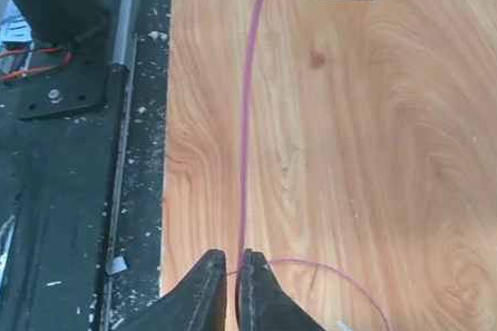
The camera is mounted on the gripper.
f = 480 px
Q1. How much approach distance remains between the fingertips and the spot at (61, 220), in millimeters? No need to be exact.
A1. 110 millimetres

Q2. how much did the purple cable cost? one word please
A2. unknown

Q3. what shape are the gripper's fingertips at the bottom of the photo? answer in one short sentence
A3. they're angular and taper toward the tips.

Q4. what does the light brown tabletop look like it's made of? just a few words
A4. wood or wood-look laminate

